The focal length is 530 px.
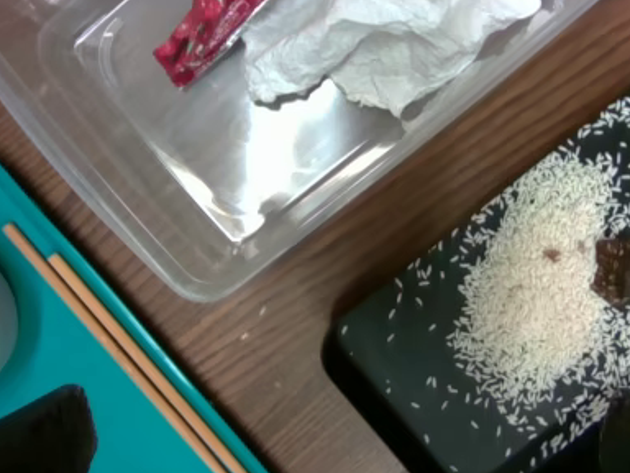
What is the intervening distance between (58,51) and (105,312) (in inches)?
6.29

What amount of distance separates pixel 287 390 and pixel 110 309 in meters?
0.12

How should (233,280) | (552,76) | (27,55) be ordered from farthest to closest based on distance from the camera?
1. (552,76)
2. (27,55)
3. (233,280)

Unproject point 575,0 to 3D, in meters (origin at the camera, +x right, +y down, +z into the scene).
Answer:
(0.158, -0.143, 0.309)

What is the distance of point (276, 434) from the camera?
35.8 centimetres

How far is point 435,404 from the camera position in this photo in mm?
353

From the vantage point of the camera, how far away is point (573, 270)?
0.34 meters

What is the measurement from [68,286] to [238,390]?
0.13m

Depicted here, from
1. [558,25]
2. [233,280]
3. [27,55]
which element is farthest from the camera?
[558,25]

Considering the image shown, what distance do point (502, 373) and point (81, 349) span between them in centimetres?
27.4

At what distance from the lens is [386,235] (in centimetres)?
34.3

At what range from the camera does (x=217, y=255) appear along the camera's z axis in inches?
13.44

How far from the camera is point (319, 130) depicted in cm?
33.2

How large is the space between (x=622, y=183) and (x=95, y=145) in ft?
1.08

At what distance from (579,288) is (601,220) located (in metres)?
0.05

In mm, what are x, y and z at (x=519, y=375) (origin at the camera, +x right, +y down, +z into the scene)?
(137, 92, 349)

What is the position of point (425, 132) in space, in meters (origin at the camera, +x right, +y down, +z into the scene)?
(0.064, -0.060, 0.301)

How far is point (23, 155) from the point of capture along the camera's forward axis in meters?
0.34

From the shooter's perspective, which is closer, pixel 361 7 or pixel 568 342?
pixel 361 7

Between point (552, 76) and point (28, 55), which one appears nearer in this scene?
point (28, 55)

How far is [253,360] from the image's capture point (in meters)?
0.35

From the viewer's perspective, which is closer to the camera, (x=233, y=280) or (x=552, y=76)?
(x=233, y=280)

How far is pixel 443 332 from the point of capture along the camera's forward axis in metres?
0.35
